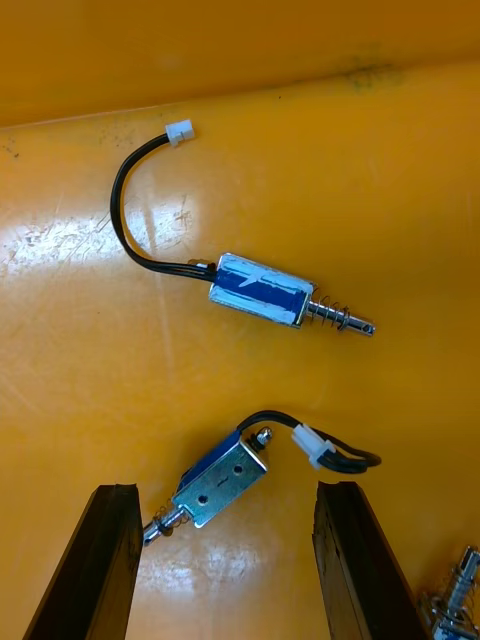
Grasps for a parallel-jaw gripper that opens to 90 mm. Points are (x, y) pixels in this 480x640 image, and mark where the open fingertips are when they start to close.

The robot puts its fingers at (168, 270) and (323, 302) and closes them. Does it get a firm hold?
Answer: No

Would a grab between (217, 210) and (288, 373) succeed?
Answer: Yes

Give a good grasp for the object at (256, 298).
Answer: [[228, 341], [268, 230]]

